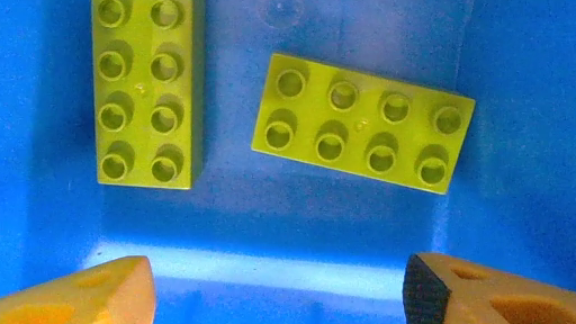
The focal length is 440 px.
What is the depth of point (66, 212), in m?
0.148
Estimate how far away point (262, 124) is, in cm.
14.1
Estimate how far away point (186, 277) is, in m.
0.175
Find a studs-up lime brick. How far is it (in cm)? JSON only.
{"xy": [366, 125], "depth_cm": 13.9}
